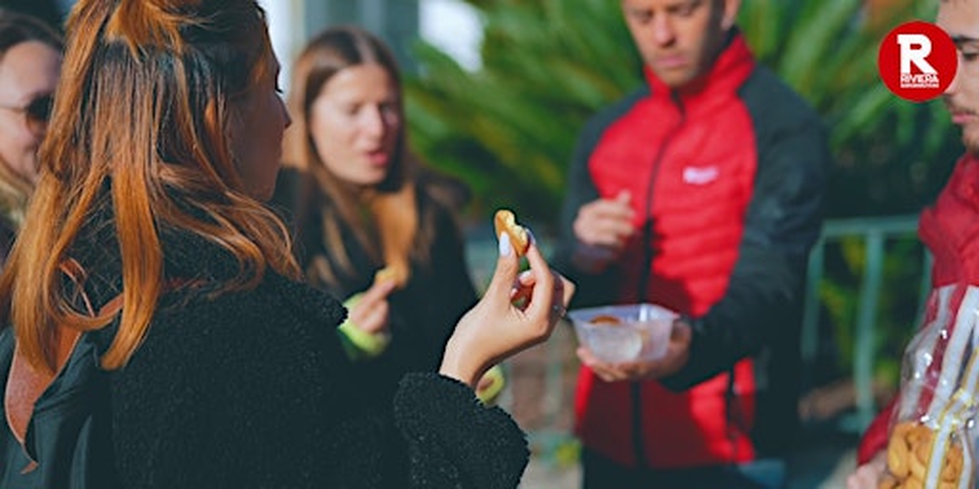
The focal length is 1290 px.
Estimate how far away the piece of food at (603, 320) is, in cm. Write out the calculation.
Edge pixels: (589, 321), (621, 322)
Real span ~ 7.1 cm
Span in pixels = sqrt((621 - 589)**2 + (322 - 321)**2) = 32 px
Distance from the camera = focal length * real span / span in pixels = 1290 * 7.1 / 32 = 286.2 cm
